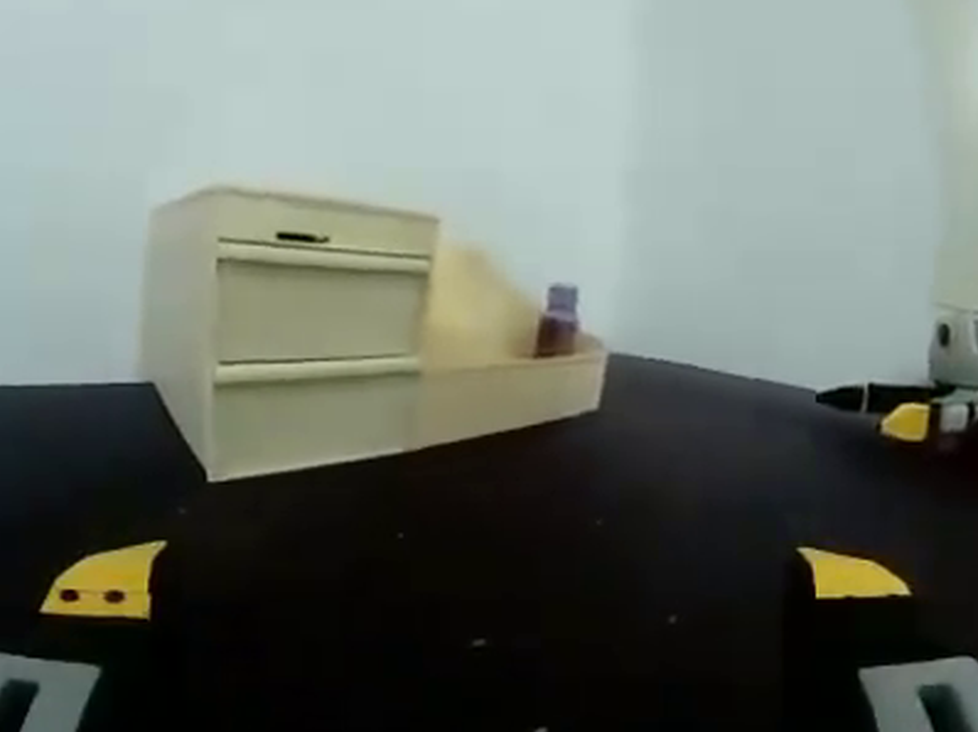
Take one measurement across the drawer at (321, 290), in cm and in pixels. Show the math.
Physical span ≈ 5.8 cm
Opposite edges: (320, 360), (323, 252)
Apparent span = sqrt((323 - 320)^2 + (360 - 252)^2) = 108 px
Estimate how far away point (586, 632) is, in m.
0.15
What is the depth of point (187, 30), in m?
0.35
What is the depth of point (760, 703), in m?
0.11
